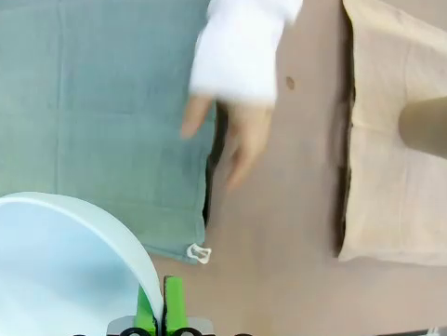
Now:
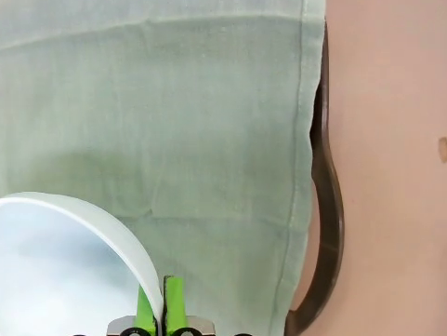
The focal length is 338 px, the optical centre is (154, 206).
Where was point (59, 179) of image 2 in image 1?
[94, 93]
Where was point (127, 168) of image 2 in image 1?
[131, 87]
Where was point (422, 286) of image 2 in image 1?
[290, 159]
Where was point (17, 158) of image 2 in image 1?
[72, 82]
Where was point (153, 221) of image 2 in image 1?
[141, 113]
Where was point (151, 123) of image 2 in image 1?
[143, 66]
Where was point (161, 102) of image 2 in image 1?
[149, 58]
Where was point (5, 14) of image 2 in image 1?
[79, 11]
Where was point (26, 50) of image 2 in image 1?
[87, 30]
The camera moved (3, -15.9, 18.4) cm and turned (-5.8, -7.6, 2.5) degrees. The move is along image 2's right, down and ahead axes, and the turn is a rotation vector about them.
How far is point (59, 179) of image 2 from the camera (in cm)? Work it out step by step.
Match in image 1: (94, 93)
Lens distortion: too large to triangulate
Depth ≈ 20.2 cm
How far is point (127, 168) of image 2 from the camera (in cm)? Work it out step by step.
Match in image 1: (131, 87)
Lens distortion: too large to triangulate
Depth ≈ 18.9 cm
